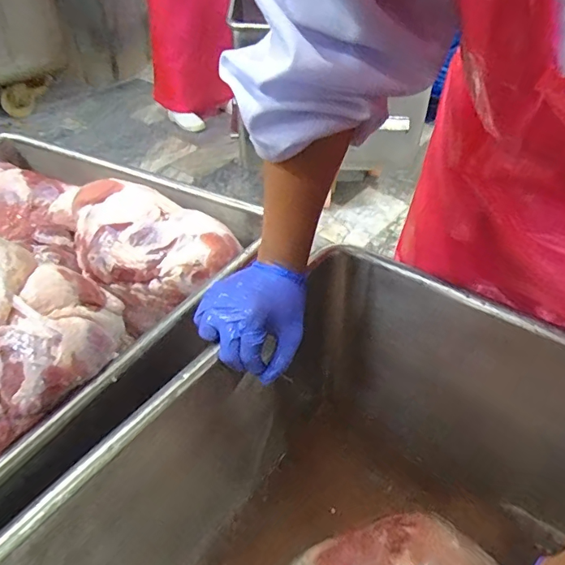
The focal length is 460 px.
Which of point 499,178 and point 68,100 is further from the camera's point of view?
point 68,100

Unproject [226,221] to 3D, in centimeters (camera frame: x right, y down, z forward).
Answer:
(-9.0, -9.9, 73.7)

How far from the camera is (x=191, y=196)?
0.743m

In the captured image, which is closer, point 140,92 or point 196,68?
point 196,68

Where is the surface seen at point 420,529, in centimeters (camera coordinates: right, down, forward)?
(17.7, 31.8, 58.7)

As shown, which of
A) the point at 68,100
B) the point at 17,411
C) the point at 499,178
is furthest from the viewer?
the point at 68,100

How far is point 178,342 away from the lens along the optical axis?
1.820 ft

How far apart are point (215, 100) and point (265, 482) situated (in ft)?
6.384

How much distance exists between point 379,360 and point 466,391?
14.6cm

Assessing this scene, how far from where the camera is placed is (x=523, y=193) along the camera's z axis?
1.309 ft

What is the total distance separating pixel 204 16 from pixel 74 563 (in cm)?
204.2

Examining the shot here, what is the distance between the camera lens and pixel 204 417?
1.574 ft

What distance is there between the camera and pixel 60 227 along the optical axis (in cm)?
75.8

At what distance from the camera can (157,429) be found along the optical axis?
41.0 centimetres

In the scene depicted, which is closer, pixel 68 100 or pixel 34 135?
pixel 34 135

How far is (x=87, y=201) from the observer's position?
26.54 inches

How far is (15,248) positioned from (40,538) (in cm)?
25.1

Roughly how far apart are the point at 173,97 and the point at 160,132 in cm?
20.2

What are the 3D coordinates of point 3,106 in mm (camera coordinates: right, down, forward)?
(-1286, -811, 2101)

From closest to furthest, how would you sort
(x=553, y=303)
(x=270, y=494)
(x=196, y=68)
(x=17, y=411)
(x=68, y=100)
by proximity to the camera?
(x=17, y=411), (x=553, y=303), (x=270, y=494), (x=196, y=68), (x=68, y=100)

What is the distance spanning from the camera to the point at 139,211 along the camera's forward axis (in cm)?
69.1

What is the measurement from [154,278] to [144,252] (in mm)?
37

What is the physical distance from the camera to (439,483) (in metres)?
0.700
